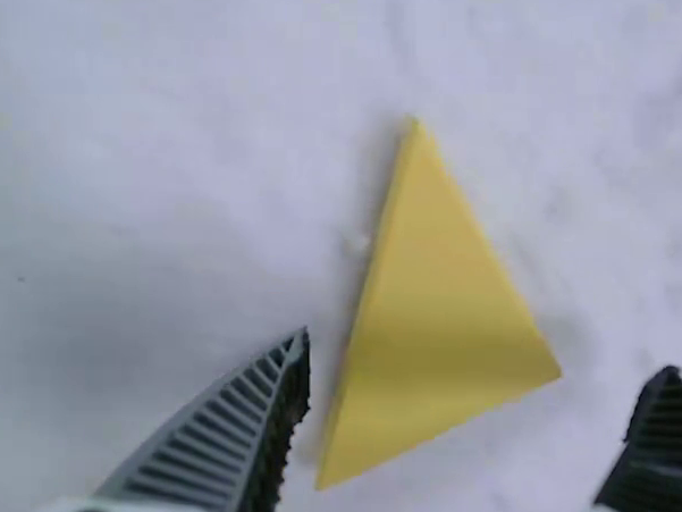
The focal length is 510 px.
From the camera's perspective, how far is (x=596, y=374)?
130 mm

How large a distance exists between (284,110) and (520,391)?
8.4cm

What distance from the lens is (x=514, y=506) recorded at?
150mm

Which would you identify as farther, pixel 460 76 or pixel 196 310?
pixel 196 310

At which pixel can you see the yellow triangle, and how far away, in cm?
(436,315), 11.6 cm

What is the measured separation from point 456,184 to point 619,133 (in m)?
0.03

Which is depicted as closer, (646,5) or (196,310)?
(646,5)

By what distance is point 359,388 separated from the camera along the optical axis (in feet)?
0.40

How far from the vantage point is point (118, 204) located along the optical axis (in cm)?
10.8

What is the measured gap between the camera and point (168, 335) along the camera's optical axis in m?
0.12

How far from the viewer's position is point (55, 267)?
0.11 meters

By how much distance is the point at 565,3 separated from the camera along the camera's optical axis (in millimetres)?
94

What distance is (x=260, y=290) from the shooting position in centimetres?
11.7

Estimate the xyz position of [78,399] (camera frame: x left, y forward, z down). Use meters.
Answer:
(0.066, 0.129, 0.036)

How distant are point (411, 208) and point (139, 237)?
0.193 ft

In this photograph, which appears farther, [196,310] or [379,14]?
[196,310]

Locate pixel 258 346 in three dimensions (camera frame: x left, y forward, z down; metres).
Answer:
(0.020, 0.124, 0.022)

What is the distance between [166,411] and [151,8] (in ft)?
0.31
